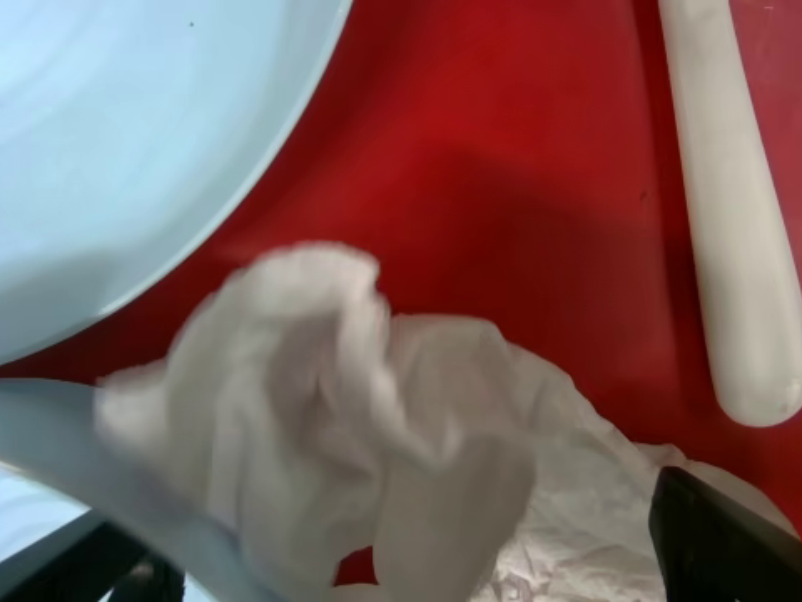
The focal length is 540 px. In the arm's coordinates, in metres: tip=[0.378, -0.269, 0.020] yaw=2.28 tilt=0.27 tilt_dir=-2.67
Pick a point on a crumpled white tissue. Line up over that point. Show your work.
Crumpled white tissue: at (341, 418)
Where the gripper would land: (417, 449)
Gap right in the picture ≈ -0.015 m
Gap up in the picture ≈ 0.007 m
Picture right, in the arm's axes = (cos(yaw), sin(yaw)) = (cos(2.28), sin(2.28)) = (-0.651, 0.759)
Picture up, in the arm's axes = (-sin(yaw), cos(yaw)) = (-0.759, -0.651)
Move = gap right × picture right + gap up × picture up = -0.015 × (-0.651, 0.759) + 0.007 × (-0.759, -0.651) = (0.004, -0.016) m
Goal = tip + move = (0.378, -0.269) + (0.004, -0.016) = (0.382, -0.285) m
Length of the move = √(0.004² + (-0.016)²) = 0.016 m
Lined up before the move (within 0.02 m)? 0.016 < 0.02, so yes
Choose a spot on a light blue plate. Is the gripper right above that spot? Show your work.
Light blue plate: at (60, 132)
Where the gripper would land: (417, 449)
Gap right in the picture ≈ -0.065 m
Gap up in the picture ≈ 0.062 m
Picture right, in the arm's axes = (cos(yaw), sin(yaw)) = (cos(2.28), sin(2.28)) = (-0.651, 0.759)
Picture up, in the arm's axes = (-sin(yaw), cos(yaw)) = (-0.759, -0.651)
Move = gap right × picture right + gap up × picture up = -0.065 × (-0.651, 0.759) + 0.062 × (-0.759, -0.651) = (-0.005, -0.090) m
Goal = tip + move = (0.378, -0.269) + (-0.005, -0.090) = (0.373, -0.359) m
Length of the move = √((-0.005)² + (-0.090)²) = 0.090 m
Lined up (within 0.02 m)? 0.090 ≥ 0.02, so no
